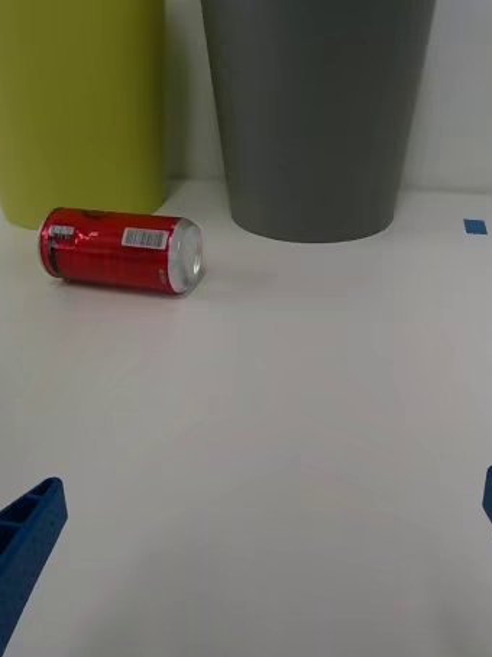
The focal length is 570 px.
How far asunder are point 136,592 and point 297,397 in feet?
0.43

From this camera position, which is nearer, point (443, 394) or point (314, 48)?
point (443, 394)

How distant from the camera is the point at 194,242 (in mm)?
404

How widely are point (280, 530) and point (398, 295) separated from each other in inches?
8.71

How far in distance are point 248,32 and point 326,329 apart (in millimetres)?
224

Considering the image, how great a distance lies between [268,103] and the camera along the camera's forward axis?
43.0 cm

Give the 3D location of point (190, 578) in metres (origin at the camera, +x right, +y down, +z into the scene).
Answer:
(-0.020, 0.092, 0.211)

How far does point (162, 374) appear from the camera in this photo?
1.066 ft

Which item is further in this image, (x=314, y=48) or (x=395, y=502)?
(x=314, y=48)

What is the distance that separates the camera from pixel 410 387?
0.31m

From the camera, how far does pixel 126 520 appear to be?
23.5cm

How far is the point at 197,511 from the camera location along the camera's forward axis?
238 millimetres

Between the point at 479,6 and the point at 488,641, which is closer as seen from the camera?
the point at 488,641

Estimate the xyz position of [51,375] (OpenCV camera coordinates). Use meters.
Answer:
(-0.110, 0.027, 0.326)

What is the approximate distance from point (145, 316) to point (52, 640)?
220 mm

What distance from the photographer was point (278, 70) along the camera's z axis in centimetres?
41.2

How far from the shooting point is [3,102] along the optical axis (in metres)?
0.46

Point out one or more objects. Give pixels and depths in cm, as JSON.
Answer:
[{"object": "can", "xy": [122, 249], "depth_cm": 38.5}, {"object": "green bin", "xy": [62, 77], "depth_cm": 44.6}, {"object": "gray bin", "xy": [319, 77], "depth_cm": 40.9}]
